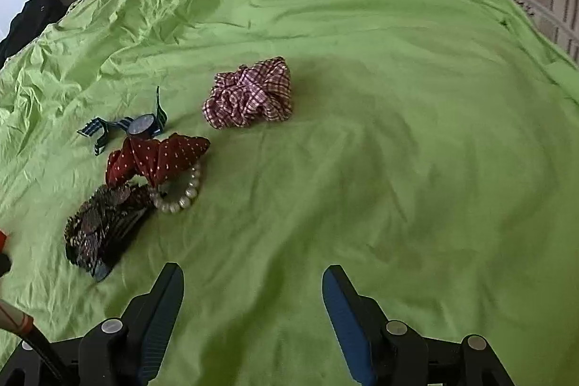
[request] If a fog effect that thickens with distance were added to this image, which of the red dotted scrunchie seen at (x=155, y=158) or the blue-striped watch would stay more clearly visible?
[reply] the red dotted scrunchie
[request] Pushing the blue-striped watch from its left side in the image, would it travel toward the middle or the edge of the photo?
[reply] the middle
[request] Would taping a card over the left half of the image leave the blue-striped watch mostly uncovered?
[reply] no
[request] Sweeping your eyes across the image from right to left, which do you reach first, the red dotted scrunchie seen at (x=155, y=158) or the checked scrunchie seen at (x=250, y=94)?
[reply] the checked scrunchie
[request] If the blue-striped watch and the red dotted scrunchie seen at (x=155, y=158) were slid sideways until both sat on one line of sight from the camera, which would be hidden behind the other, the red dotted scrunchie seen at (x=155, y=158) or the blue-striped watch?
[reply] the blue-striped watch
